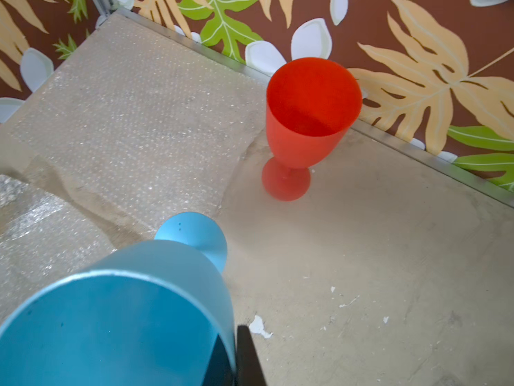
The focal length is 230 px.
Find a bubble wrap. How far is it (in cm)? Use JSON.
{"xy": [146, 119], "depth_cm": 41.4}
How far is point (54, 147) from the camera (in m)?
0.409
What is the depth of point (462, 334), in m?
0.291
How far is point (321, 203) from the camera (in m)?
0.351
